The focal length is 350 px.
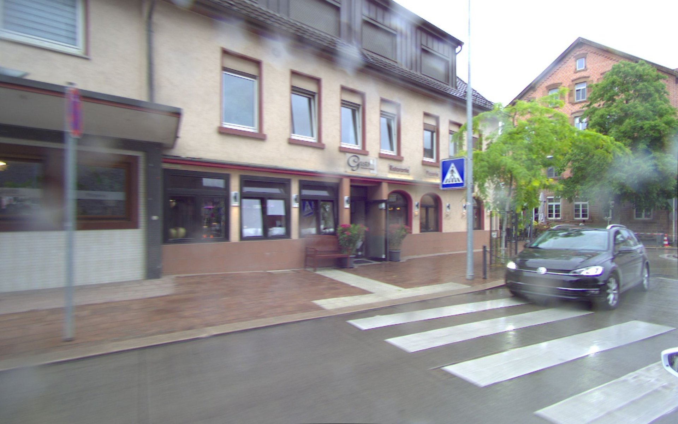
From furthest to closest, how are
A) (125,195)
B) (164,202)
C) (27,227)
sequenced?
(164,202), (125,195), (27,227)

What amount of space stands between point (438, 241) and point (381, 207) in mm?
4082

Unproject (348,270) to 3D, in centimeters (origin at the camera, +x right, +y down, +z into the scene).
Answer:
(18, 146, 948)

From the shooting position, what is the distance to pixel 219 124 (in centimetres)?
865

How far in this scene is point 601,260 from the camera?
602cm

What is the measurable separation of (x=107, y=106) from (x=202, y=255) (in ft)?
12.1

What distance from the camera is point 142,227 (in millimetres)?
7306

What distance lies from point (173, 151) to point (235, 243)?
253cm

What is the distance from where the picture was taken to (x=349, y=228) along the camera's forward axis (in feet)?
35.3

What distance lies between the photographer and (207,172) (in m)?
8.47

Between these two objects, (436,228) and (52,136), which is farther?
(436,228)

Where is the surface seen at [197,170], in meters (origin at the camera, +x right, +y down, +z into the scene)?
(-3.47, -1.03, 8.36)

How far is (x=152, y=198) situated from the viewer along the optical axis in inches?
288

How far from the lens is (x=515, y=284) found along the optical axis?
6.53 meters

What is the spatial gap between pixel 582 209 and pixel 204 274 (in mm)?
41677

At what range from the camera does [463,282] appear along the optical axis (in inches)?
318

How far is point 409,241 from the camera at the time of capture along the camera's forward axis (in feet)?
44.4

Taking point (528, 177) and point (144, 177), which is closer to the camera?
point (144, 177)

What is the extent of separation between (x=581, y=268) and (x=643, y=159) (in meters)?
23.1

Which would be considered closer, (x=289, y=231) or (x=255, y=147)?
(x=255, y=147)

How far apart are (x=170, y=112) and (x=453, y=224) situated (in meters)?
12.6

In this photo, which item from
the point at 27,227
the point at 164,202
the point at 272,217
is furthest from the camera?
the point at 272,217

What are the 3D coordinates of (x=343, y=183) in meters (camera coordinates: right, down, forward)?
(0.07, -0.94, 11.06)
